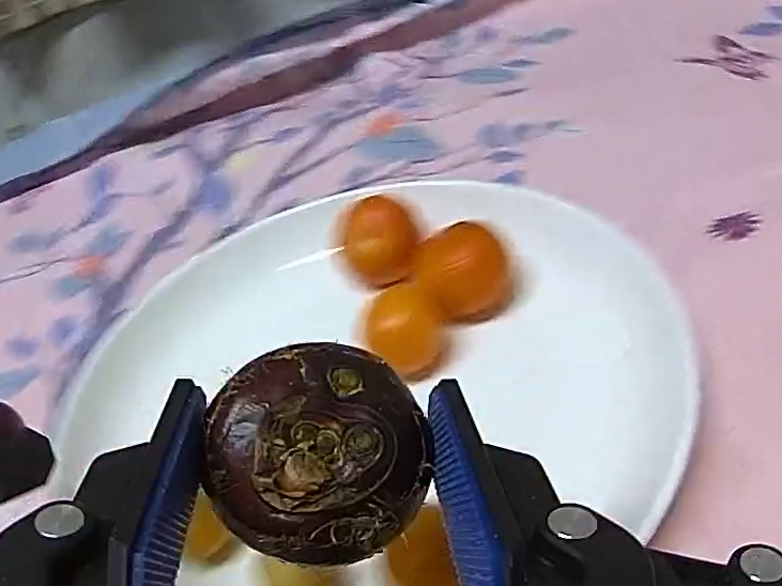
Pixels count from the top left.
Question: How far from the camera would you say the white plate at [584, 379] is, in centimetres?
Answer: approximately 23.6 cm

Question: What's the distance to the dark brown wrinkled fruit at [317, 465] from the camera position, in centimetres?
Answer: approximately 10.4 cm

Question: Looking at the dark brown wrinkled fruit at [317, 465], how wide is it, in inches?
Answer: approximately 1.6 in

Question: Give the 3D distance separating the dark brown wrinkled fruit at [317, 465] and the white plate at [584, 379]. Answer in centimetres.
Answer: approximately 16.8 cm

